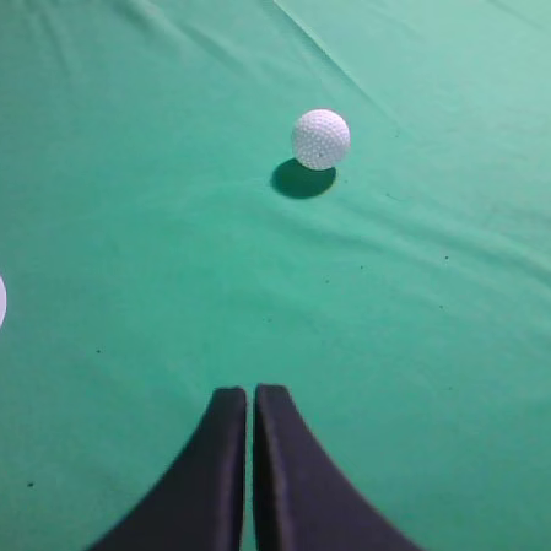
How wide is the ball, for grasping purposes? [cm] Number only.
=> 3.8
What is the distance between the ball at (320, 134) and the green table cloth at (437, 303), measured point to point? [cm] Number only.
=> 13.2
Is the ball nearer the camera than the green table cloth, or is it the reverse?
=> green table cloth
